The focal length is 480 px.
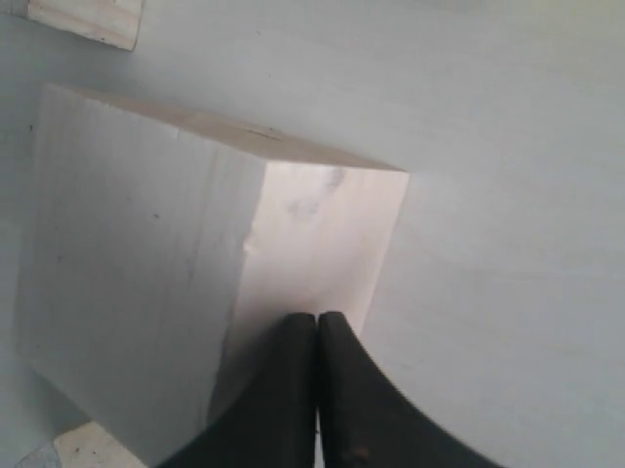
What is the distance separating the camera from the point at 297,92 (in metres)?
0.184

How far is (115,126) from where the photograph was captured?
12.1 cm

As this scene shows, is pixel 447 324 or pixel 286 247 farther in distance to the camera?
pixel 447 324

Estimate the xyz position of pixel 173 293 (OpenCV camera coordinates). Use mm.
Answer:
(-32, 18, 112)

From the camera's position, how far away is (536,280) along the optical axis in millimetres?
145

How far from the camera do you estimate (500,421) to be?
0.152m

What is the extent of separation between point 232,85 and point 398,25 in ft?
0.239

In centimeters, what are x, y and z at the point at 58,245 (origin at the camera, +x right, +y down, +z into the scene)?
(-7.1, 0.8, 13.6)

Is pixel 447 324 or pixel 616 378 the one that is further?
pixel 447 324

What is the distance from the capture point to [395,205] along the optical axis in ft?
0.526

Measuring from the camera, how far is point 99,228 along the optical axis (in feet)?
0.412

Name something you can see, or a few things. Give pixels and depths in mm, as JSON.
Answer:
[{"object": "large pale wooden cube", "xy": [196, 253], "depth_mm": 108}]

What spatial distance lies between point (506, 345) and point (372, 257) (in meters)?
0.049

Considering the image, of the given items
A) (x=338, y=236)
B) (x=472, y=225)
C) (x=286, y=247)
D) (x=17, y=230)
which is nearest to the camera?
(x=286, y=247)

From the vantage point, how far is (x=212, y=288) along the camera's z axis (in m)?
0.105

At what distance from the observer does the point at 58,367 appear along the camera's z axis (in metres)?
0.138

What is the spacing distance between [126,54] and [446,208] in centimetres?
17.0

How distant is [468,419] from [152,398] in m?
0.100
